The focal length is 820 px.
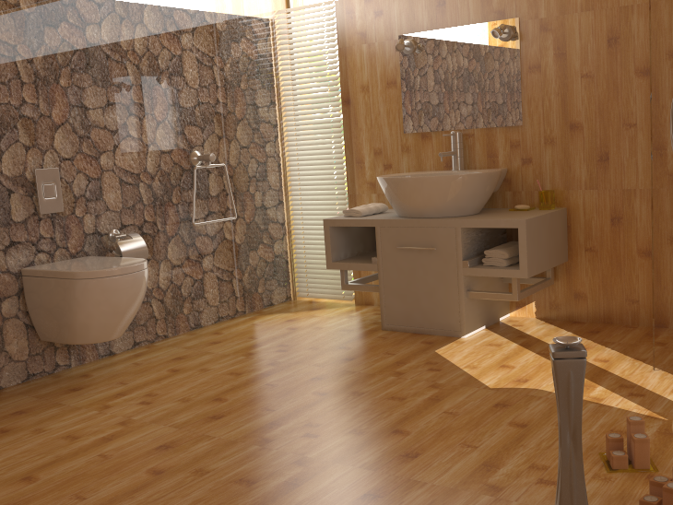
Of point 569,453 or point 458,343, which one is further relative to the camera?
point 458,343

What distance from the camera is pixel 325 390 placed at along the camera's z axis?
10.6 feet

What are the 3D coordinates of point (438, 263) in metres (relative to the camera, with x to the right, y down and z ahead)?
(0.49, 0.05, 3.91)

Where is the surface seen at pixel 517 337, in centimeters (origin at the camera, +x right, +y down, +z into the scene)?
(85, 40, 382)

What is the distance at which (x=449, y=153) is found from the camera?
417cm

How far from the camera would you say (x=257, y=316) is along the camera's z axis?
15.5 feet

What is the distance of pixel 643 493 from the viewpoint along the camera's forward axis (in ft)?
6.98

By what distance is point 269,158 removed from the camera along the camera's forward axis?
4905 millimetres

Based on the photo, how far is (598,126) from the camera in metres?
3.85

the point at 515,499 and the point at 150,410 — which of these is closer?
the point at 515,499

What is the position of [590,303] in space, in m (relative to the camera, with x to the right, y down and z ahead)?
(1.25, 0.25, 4.00)

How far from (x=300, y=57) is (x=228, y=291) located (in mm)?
1437

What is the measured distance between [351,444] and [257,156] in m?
2.54

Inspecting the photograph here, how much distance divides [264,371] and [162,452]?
0.92m

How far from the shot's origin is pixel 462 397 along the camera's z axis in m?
3.02

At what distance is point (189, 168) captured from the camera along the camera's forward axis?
4392 mm

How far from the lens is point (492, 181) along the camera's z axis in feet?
12.9

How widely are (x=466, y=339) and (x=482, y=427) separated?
3.86 feet

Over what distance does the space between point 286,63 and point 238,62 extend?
36 centimetres

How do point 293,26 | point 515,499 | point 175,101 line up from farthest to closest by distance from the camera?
1. point 293,26
2. point 175,101
3. point 515,499

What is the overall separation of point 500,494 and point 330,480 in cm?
49

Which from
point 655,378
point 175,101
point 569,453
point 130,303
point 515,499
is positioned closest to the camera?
point 569,453

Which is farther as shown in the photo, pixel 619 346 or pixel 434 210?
pixel 434 210
